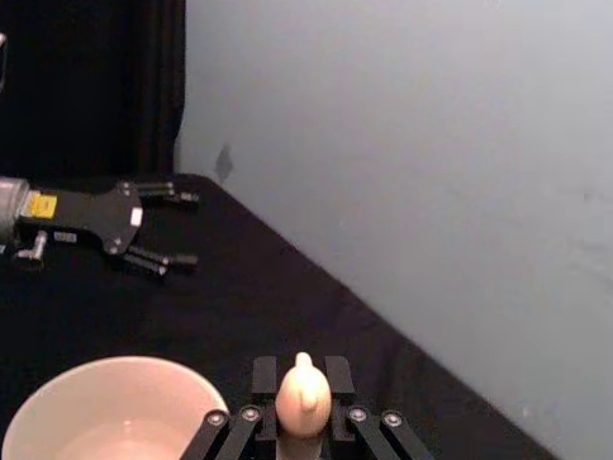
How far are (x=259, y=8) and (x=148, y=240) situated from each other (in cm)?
38.5

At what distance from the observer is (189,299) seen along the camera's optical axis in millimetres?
561

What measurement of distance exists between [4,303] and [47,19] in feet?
2.015

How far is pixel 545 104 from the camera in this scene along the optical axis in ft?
1.363

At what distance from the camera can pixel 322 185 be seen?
2.199ft

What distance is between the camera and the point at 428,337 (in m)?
0.549

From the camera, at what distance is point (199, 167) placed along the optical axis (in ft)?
3.219

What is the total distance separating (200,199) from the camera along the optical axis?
33.38 inches

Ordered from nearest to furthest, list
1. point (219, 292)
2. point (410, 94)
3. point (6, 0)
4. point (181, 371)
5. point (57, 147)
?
point (181, 371) → point (410, 94) → point (219, 292) → point (6, 0) → point (57, 147)

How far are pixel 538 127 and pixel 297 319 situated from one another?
0.308 metres

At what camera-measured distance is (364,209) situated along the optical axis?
2.001 ft

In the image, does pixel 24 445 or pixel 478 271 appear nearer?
pixel 24 445

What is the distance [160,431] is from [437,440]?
230 mm

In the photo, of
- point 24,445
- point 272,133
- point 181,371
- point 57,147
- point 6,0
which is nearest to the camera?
point 24,445

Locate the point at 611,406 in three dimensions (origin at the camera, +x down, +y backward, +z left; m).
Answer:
(0.137, -0.405, -0.237)

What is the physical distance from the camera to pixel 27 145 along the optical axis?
928 millimetres

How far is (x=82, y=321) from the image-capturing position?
0.490m

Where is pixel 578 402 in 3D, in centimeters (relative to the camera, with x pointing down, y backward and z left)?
(14.2, -42.6, -22.4)

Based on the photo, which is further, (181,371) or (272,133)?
(272,133)

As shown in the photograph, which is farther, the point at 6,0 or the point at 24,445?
the point at 6,0

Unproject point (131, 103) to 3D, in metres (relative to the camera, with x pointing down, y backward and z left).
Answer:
(-0.261, -0.999, 0.361)

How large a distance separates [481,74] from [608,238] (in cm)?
17.8

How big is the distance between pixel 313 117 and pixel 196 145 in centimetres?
38.8
